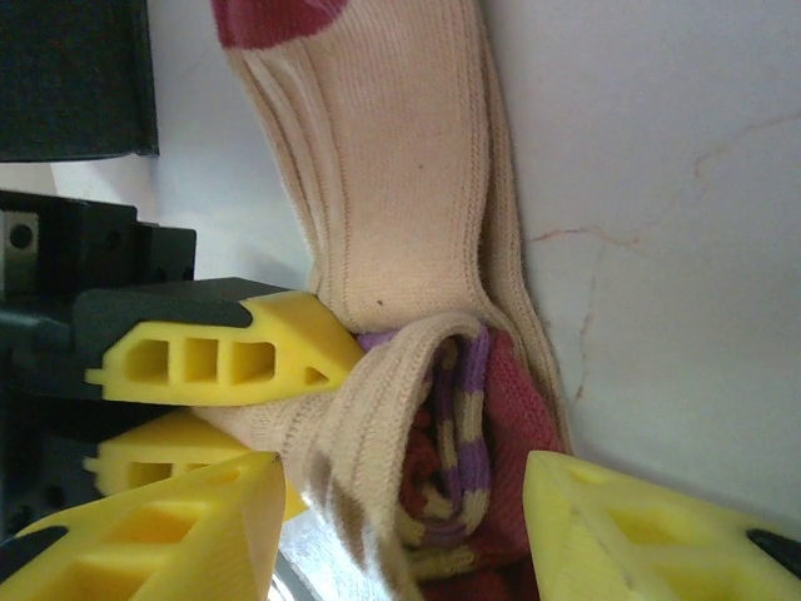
Which gripper-frame move puts the fingers right at the peach sock @ (x=388, y=188)?
1) left: 0.004 m, down: 0.043 m and forward: 0.048 m
2) left: 0.004 m, up: 0.043 m and forward: 0.048 m
2
